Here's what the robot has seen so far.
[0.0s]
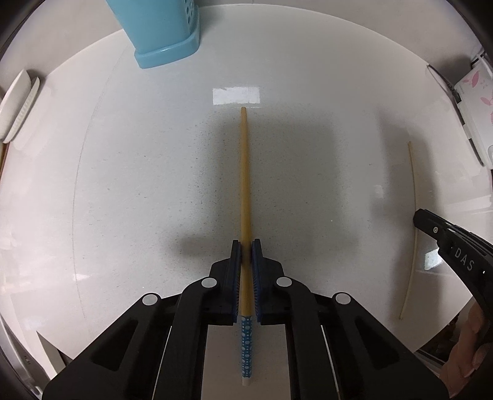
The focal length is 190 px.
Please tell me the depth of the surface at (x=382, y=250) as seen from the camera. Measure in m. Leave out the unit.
0.131

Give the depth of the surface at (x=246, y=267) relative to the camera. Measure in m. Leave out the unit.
0.121

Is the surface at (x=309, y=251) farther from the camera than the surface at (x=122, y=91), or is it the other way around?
surface at (x=122, y=91)

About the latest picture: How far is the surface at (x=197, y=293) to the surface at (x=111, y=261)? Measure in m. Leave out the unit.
0.112

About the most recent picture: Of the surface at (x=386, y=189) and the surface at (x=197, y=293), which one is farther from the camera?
surface at (x=386, y=189)

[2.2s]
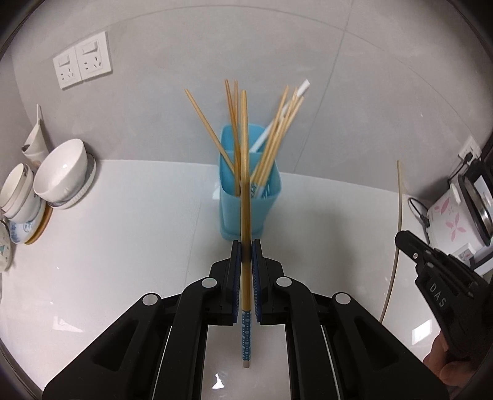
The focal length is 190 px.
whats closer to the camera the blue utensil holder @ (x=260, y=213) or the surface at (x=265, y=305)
surface at (x=265, y=305)

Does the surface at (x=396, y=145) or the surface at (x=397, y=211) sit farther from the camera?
surface at (x=397, y=211)

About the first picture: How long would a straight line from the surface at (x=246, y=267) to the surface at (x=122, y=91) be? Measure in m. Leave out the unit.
0.223

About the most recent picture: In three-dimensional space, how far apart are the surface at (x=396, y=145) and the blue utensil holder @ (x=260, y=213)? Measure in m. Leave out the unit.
0.364

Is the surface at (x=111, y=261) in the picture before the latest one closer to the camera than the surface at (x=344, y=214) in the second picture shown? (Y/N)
Y

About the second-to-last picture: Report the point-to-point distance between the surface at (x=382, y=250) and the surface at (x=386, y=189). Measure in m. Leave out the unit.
0.056

